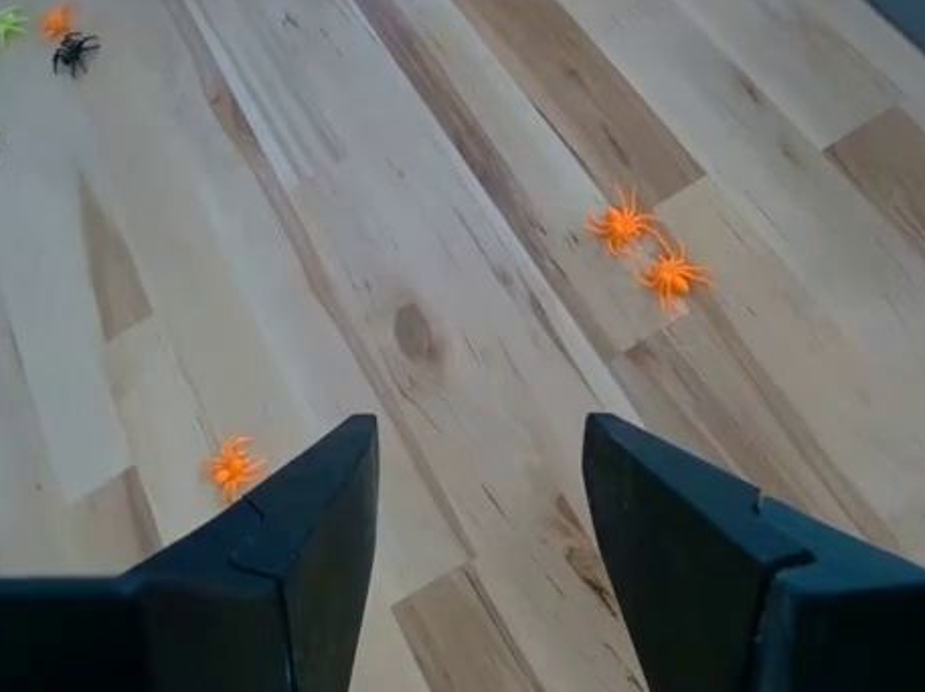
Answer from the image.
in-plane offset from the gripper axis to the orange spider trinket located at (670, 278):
9.6 centimetres right, then 2.6 centimetres down
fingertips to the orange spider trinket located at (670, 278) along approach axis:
18.4 centimetres
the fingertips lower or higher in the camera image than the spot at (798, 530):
higher
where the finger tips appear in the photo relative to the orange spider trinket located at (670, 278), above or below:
below
